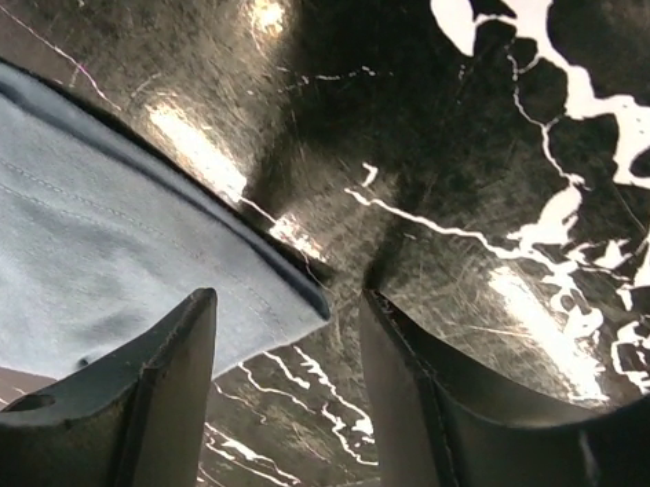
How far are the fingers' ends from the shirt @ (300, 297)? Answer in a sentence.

Distance from the claw tips to the shirt @ (300, 297) is estimated at 0.8 cm.

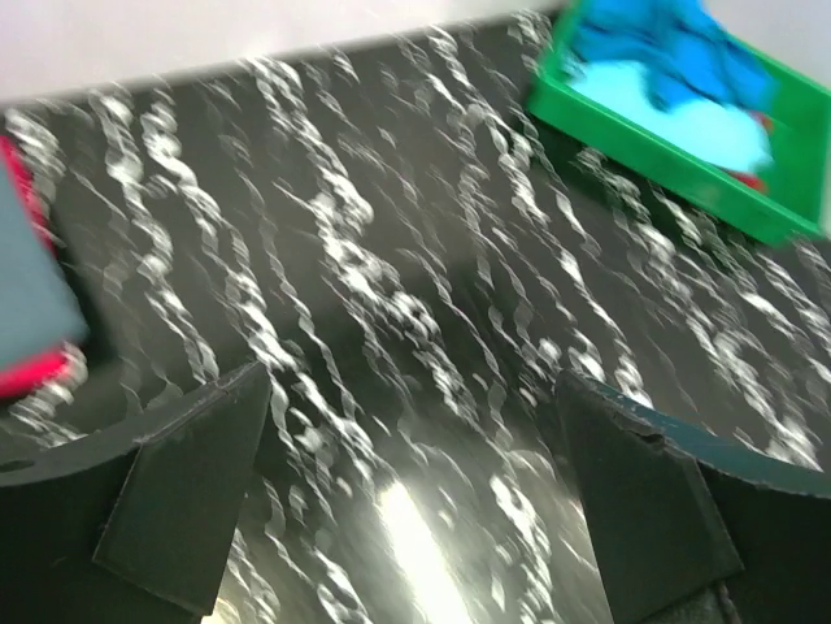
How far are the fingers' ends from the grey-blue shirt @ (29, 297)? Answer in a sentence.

Distance from the claw tips to the grey-blue shirt @ (29, 297) is estimated at 34.6 cm.

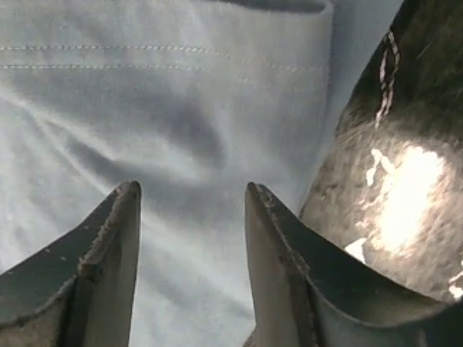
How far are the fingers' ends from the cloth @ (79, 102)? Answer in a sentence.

Distance from the claw tips to the cloth @ (79, 102) is estimated at 5.1 cm.

